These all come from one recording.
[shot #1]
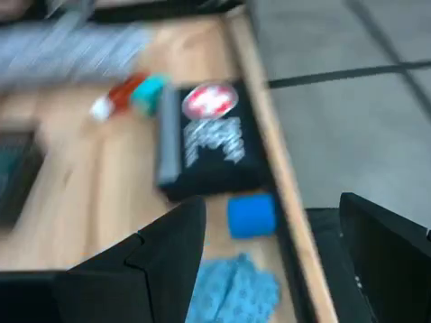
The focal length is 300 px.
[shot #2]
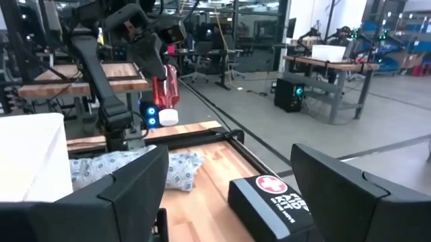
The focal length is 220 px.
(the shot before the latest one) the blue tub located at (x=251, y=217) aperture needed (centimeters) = 5.4
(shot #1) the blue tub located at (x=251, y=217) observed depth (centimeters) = 34.0
